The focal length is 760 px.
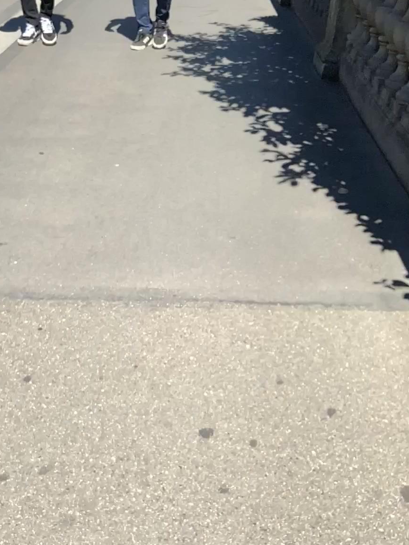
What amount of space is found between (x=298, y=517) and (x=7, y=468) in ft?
2.27

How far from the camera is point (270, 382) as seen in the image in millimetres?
2148

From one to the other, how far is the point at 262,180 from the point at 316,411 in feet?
5.72

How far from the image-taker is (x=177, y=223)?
10.2 feet

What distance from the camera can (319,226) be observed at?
314 centimetres

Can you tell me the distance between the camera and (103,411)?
199 cm

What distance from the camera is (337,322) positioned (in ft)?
8.08

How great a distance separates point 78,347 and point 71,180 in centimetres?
142

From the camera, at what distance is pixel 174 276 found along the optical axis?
2.67 metres

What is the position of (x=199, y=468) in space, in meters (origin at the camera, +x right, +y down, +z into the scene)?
(-0.01, 0.47, 1.81)

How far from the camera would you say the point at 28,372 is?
2.13 m

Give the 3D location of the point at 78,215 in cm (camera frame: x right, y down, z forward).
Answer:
(-52, -23, 313)

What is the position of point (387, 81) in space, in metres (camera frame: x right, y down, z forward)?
(0.96, -1.01, 4.10)

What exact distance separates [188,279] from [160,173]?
110cm

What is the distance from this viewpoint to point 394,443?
6.32 ft

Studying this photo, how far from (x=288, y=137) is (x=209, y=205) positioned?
1070mm

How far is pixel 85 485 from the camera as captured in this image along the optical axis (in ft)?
5.68
